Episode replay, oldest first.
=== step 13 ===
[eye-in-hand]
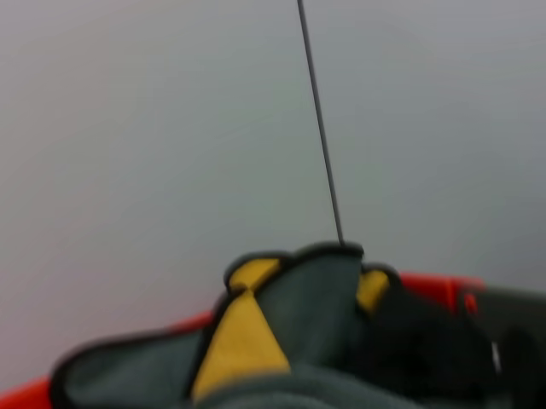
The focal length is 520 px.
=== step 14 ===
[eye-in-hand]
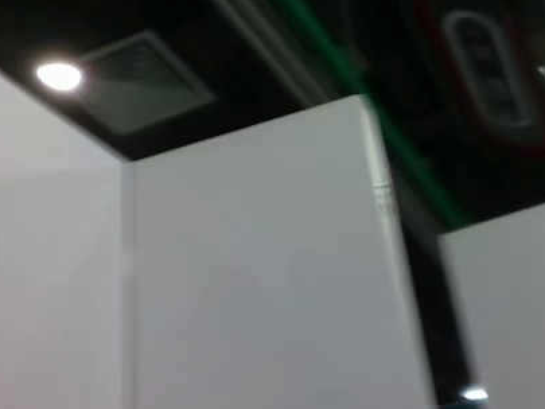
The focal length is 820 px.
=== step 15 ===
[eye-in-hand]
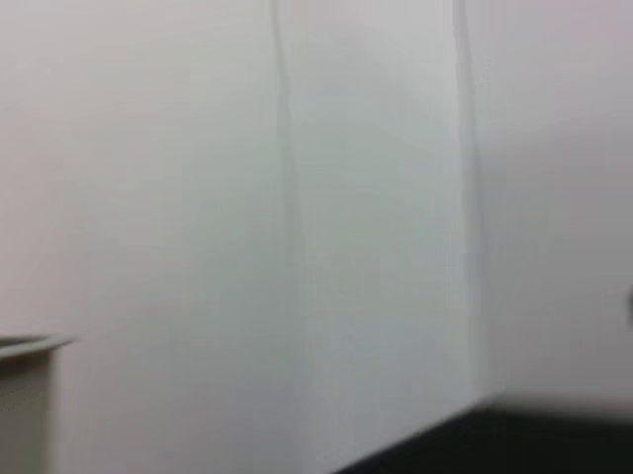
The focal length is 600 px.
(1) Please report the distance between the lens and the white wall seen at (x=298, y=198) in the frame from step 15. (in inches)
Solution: 25.0 in
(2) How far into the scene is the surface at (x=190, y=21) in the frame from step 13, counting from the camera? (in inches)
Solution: 15.0 in
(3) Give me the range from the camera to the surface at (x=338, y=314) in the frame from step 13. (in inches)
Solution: 14.7 in
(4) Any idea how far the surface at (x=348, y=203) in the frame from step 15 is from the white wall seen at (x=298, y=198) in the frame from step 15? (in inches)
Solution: 3.4 in
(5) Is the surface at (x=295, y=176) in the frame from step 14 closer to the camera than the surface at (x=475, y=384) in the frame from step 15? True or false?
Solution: False
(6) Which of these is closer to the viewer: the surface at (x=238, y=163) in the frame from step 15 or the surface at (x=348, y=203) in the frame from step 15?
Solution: The surface at (x=238, y=163) in the frame from step 15
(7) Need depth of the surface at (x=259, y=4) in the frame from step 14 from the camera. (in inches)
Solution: 110.3 in
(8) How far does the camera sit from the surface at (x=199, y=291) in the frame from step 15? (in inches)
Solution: 20.8 in
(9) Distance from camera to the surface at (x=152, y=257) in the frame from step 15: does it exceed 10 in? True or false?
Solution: True
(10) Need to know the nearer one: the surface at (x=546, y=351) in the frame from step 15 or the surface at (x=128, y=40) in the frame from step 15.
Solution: The surface at (x=128, y=40) in the frame from step 15
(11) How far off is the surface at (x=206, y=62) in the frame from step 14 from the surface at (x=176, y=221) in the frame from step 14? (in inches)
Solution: 81.5 in
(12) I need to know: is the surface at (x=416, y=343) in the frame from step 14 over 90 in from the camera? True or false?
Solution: False
